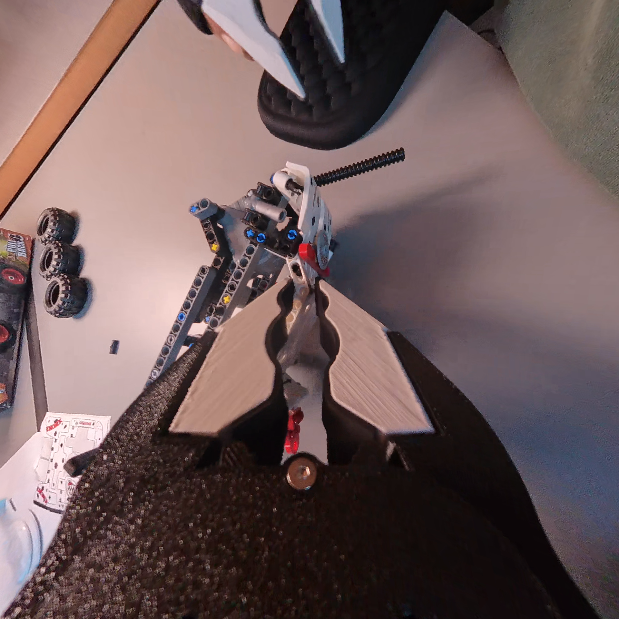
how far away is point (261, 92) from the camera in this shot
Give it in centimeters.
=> 23.0
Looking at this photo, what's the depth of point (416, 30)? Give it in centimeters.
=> 18.3
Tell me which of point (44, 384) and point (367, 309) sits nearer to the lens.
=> point (367, 309)
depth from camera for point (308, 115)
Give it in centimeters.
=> 20.5
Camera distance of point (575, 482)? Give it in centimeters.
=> 13.0
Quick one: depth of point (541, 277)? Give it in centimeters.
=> 14.7
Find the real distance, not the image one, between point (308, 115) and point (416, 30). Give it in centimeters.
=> 9.1
